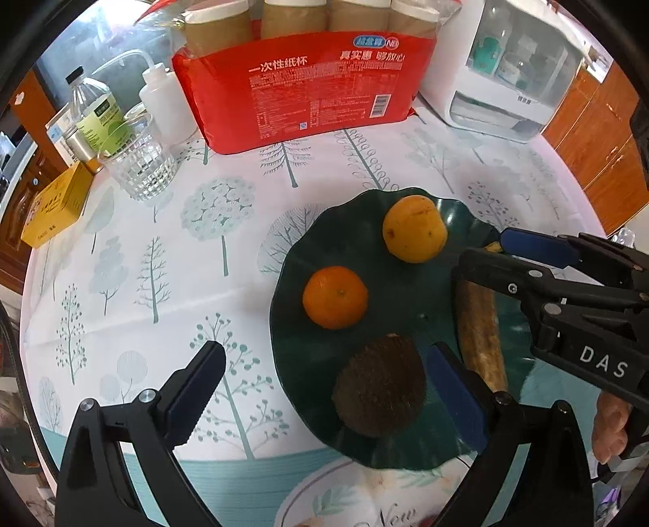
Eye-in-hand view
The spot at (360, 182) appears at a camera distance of 253 millimetres.
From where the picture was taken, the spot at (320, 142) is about 277 millimetres away.
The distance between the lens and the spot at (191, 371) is 82 millimetres.
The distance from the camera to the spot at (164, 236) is 228 millimetres.
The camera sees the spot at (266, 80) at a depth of 178 millimetres.
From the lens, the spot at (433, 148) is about 282 millimetres away.
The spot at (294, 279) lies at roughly 189 millimetres from the camera.
